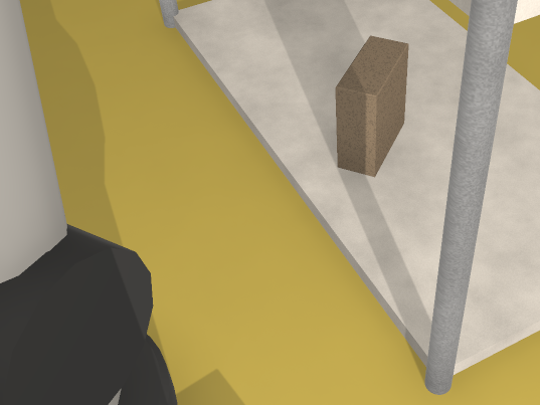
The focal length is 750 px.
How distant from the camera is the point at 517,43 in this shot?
0.713 m

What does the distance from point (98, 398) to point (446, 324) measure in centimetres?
18.7

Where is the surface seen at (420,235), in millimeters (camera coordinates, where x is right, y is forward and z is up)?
(109, 536, -24)

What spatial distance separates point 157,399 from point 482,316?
0.695ft

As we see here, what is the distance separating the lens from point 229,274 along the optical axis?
543 mm

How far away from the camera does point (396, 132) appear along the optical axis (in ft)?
1.992

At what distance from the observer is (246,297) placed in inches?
20.75

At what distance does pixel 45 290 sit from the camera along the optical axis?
322 millimetres

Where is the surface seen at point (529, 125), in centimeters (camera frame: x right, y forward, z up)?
(21.4, 61.0, 6.4)

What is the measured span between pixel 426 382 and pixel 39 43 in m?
0.524

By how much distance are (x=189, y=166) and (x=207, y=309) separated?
148mm

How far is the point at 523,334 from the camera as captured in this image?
0.478 meters

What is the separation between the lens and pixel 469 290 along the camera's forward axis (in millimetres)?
498

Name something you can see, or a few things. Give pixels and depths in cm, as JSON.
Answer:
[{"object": "box", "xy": [371, 105], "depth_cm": 53.3}]

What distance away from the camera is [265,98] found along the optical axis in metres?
0.662
